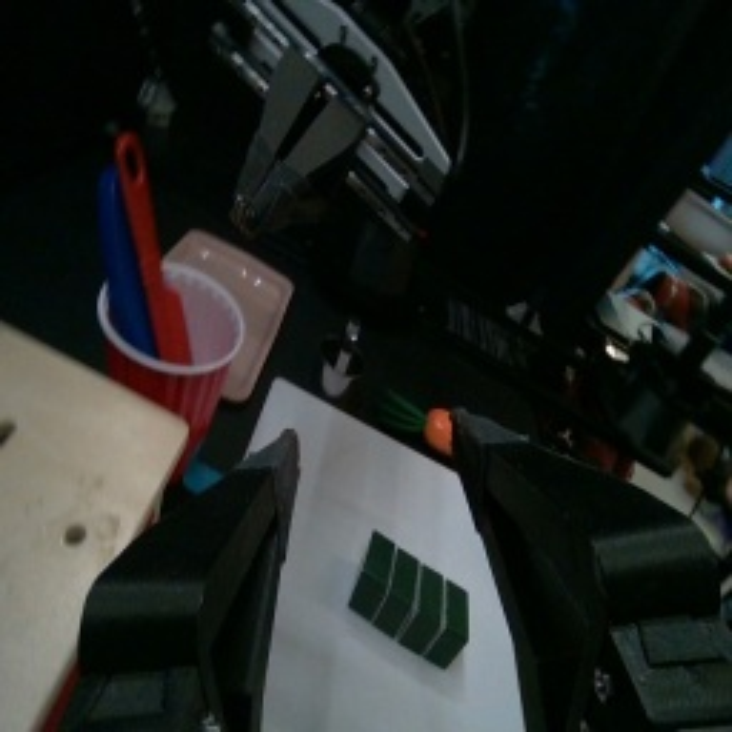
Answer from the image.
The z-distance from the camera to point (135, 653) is 69 mm.
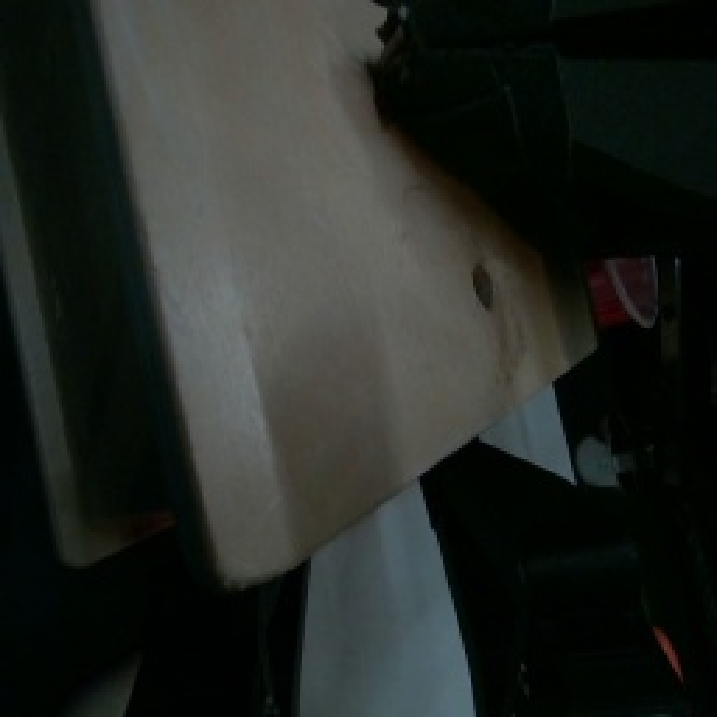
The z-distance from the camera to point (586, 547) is 73 mm.
